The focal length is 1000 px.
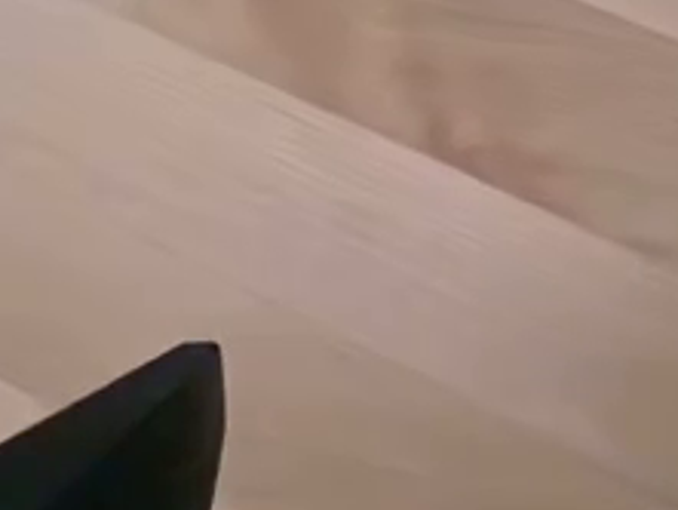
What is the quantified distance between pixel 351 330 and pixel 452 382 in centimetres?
2.6

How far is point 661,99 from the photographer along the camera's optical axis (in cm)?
21.8

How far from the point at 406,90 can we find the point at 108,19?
0.258ft

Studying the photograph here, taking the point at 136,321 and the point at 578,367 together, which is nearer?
the point at 578,367

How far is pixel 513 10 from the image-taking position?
0.228 m

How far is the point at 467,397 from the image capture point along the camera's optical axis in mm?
224

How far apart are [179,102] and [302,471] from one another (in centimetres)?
9.3

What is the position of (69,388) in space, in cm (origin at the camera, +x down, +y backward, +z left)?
(3.2, -24.8, 6.4)

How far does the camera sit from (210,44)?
0.807 feet

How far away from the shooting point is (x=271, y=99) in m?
0.241

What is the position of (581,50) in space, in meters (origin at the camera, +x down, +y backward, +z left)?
(-0.047, -0.224, -0.056)

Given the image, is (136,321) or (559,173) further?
(136,321)

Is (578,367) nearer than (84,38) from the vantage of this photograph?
Yes

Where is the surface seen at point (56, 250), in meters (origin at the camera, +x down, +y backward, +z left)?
(-0.001, -0.251, 0.069)

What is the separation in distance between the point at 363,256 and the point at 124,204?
61mm

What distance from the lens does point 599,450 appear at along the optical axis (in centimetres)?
21.6

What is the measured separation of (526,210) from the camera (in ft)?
0.735

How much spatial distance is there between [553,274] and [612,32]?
0.057 meters

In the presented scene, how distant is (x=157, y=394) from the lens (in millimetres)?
92

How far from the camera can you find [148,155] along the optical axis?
0.248 m

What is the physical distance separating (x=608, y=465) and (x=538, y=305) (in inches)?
1.50
